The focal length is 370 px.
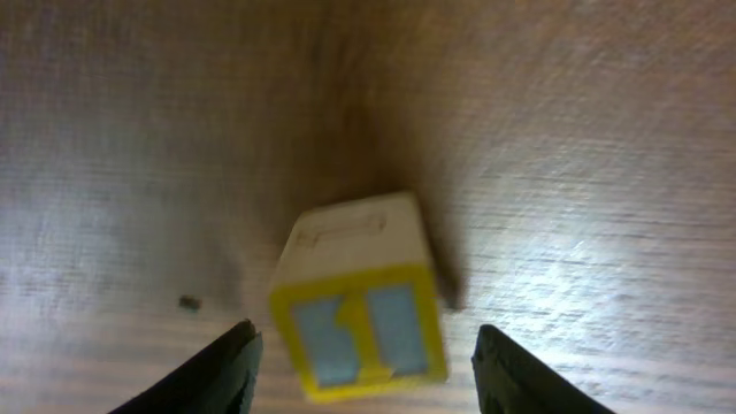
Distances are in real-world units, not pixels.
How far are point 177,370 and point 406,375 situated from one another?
1.70 inches

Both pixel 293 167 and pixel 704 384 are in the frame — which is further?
pixel 704 384

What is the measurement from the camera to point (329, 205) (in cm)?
9.3

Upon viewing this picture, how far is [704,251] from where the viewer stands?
0.10 metres

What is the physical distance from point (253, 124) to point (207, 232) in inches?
1.25

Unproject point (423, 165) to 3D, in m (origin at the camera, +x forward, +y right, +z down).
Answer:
(0.089, 0.014, -0.010)

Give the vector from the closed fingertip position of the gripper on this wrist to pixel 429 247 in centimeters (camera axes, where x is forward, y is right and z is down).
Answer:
(0.3, 1.7, -2.4)

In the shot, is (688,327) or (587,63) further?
(688,327)

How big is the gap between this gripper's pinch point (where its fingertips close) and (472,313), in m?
0.03

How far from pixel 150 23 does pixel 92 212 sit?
0.05 m

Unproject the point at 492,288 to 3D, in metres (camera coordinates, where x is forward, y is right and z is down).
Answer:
(0.102, 0.035, 0.023)

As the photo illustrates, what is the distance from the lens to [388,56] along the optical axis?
79 mm

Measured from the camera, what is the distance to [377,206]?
87mm

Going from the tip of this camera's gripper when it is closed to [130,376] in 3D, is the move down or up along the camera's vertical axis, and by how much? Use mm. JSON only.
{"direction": "down", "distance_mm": 19}

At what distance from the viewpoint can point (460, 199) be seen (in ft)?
0.30

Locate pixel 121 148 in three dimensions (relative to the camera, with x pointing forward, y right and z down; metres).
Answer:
(0.088, -0.058, -0.014)

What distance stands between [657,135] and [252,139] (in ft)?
0.31

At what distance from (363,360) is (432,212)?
3.9cm

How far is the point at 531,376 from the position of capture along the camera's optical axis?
0.07 m

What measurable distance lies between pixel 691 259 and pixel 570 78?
0.202ft

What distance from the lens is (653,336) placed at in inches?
4.26

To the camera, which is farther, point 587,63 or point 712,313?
point 712,313

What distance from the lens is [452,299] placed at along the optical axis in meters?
0.10

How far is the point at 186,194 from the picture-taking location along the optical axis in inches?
3.63

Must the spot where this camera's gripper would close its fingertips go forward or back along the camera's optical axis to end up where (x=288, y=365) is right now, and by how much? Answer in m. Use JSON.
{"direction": "forward", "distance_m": 0.019}
